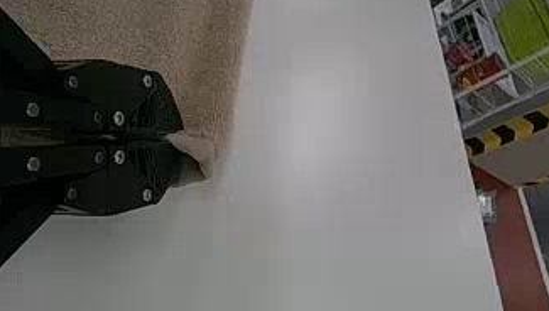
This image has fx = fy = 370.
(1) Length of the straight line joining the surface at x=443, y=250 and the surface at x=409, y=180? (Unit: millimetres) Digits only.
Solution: 82
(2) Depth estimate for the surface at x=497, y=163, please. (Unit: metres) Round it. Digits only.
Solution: 2.35
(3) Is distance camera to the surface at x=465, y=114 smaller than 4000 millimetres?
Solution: Yes.
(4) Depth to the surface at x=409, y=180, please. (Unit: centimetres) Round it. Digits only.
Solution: 39
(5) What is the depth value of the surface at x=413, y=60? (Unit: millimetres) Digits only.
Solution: 513
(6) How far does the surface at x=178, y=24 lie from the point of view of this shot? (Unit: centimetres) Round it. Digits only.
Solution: 27
